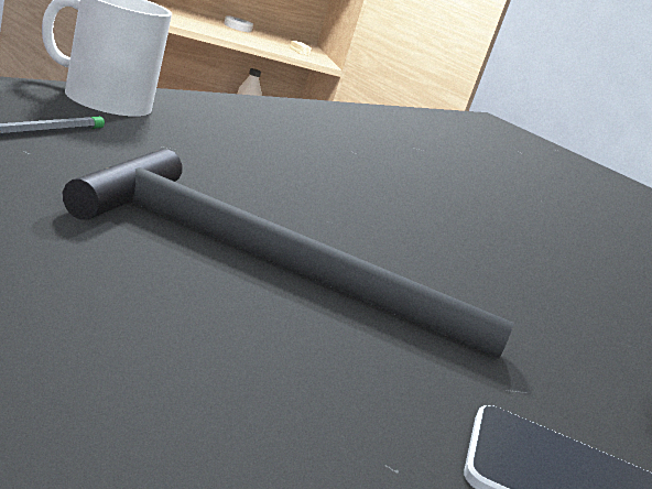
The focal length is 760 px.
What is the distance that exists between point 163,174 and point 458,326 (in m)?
0.239

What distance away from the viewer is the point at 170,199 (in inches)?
20.26

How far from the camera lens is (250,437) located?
342 millimetres

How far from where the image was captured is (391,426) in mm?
382

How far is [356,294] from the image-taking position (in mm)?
493

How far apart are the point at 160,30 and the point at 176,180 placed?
18.9cm

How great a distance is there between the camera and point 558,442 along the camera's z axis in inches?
15.73

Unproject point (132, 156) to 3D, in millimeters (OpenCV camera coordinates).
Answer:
(-156, -71, 619)

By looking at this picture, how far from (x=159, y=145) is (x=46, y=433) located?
0.392 meters

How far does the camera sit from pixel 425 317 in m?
0.481

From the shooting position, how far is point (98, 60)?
0.684m

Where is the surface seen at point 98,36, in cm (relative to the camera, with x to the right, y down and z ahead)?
(-20.1, -18.3, 67.7)

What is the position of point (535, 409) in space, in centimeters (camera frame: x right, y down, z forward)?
(12.2, 9.6, 44.1)

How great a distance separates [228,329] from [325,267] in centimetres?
9.6

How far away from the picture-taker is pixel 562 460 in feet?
1.261

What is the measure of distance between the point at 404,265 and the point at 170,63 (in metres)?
1.566

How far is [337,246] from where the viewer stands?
1.891 ft

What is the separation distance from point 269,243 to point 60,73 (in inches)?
43.06
